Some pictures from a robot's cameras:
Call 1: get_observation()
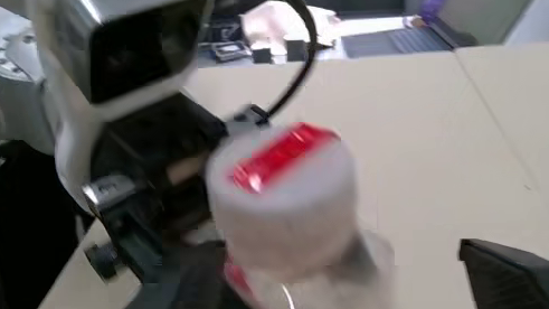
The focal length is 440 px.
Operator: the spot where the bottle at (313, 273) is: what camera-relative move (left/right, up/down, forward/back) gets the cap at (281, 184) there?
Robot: 0.3 inches right / 0.8 inches down / 0.3 inches forward.
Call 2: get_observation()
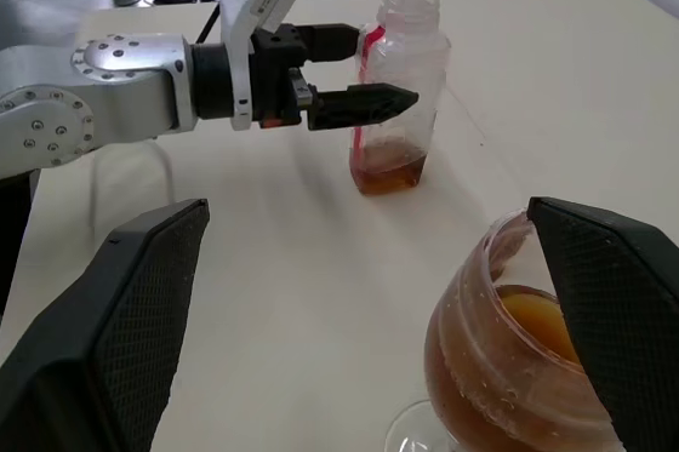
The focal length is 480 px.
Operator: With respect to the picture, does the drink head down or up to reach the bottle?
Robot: Up.
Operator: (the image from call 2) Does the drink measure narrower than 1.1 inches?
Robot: No.
